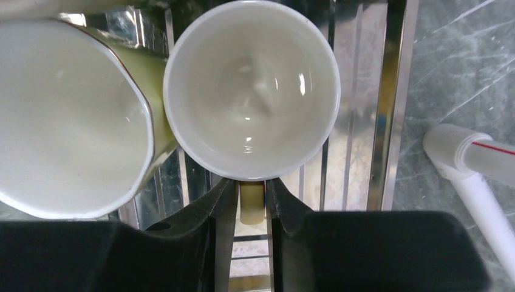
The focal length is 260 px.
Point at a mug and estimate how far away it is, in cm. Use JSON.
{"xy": [251, 90], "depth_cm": 16.1}
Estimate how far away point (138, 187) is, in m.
0.114
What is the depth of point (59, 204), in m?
0.118
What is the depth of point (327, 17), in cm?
21.0
